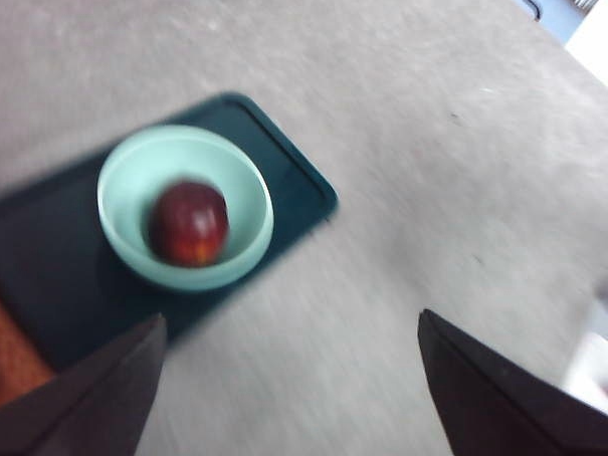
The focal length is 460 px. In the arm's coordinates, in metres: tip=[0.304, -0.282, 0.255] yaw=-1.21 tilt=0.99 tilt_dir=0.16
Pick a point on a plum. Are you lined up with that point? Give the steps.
Plum: pixel (188, 222)
Going straight down, the gripper lands at: (197, 450)
Offset right in the picture: about -0.030 m
Offset up in the picture: about 0.131 m
Picture right, in the arm's axes = (cos(yaw), sin(yaw)) = (cos(-1.21), sin(-1.21)) = (0.353, -0.936)
Picture up, in the arm's axes = (-sin(yaw), cos(yaw)) = (0.936, 0.353)
Move = offset right * picture right + offset up * picture up = -0.030 * (0.353, -0.936) + 0.131 * (0.936, 0.353) = (0.112, 0.074) m
Goal = tip + move = (0.304, -0.282) + (0.112, 0.074) = (0.416, -0.208) m
Distance to move = sqrt(0.112^2 + 0.074^2) = 0.134 m
Lined up (within 0.02 m)? 0.134 >= 0.02, so no
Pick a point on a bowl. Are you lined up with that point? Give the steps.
Bowl: pixel (252, 191)
Going straight down, the gripper lands at: (197, 450)
Offset right in the picture: about 0.017 m
Offset up in the picture: about 0.180 m
Picture right, in the arm's axes = (cos(yaw), sin(yaw)) = (cos(-1.21), sin(-1.21)) = (0.353, -0.936)
Picture up, in the arm's axes = (-sin(yaw), cos(yaw)) = (0.936, 0.353)
Move = offset right * picture right + offset up * picture up = 0.017 * (0.353, -0.936) + 0.180 * (0.936, 0.353) = (0.174, 0.048) m
Goal = tip + move = (0.304, -0.282) + (0.174, 0.048) = (0.478, -0.234) m
Distance to move = sqrt(0.174^2 + 0.048^2) = 0.180 m
Lined up (within 0.02 m)? 0.180 >= 0.02, so no
